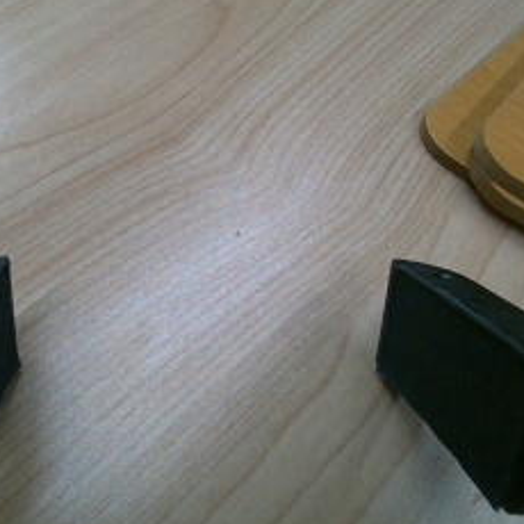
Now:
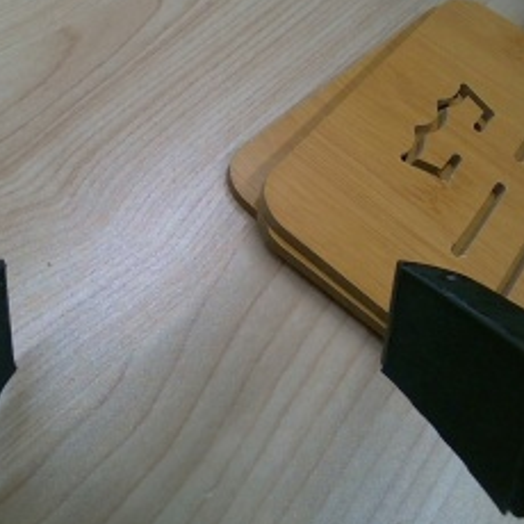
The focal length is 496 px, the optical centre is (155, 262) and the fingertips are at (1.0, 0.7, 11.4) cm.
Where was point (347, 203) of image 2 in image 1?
out of view
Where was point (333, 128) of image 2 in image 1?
out of view
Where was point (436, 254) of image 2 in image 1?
out of view
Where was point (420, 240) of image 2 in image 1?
out of view
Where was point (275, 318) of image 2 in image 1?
[513, 287]
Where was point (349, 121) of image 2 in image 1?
out of view
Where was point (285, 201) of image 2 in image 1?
[513, 151]
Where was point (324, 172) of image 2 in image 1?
out of view
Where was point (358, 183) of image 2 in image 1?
out of view
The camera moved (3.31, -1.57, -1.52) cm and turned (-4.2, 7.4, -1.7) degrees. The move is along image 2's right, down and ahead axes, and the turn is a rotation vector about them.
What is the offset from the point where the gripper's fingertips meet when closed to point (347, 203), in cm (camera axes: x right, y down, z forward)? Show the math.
In image 1: out of view, so can't triangulate
Depth by eye ≈ 14.4 cm
Right of the camera = (x − centre x) × depth ÷ focal length = (347 − 155) × 14.4 ÷ 496 = 5.6 cm
Down from the camera = (y − centre y) × depth ÷ focal length = (203 − 262) × 14.4 ÷ 496 = -1.7 cm
From the fingertips = (right, down, depth) − fingertips = (5.6, -1.7, 14.4) − (1.0, 0.7, 11.4) = (4.6, -2.4, 3.0) cm
Would the fingertips close on that exact spot? no
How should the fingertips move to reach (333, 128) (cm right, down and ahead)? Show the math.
In image 1: out of view, so can't triangulate
Depth by eye ≈ 15.6 cm
Right of the camera = (x − centre x) × depth ÷ focal length = (333 − 155) × 15.6 ÷ 496 = 5.6 cm
Down from the camera = (y − centre y) × depth ÷ focal length = (128 − 262) × 15.6 ÷ 496 = -4.2 cm
From the fingertips = (right, down, depth) − fingertips = (5.6, -4.2, 15.6) − (1.0, 0.7, 11.4) = (4.6, -4.9, 4.2) cm
Would the fingertips close on that exact spot? no
